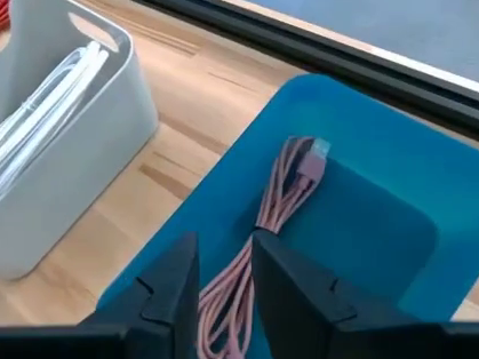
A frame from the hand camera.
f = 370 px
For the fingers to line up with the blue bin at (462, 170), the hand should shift 12.6 cm right.
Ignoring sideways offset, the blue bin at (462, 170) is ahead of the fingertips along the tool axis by 8.2 cm.
